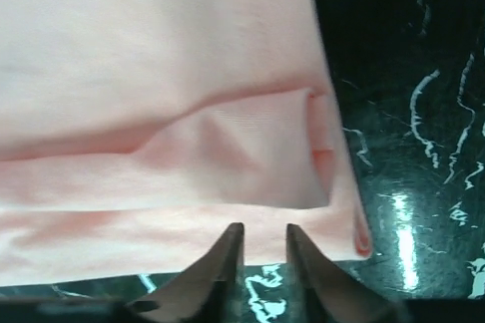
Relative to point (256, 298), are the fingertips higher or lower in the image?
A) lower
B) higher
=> B
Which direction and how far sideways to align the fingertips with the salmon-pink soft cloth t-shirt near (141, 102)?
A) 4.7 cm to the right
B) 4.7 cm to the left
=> B
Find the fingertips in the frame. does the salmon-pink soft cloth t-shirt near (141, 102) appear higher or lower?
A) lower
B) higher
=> B
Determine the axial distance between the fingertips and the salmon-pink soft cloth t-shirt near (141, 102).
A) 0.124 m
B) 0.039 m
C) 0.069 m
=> B
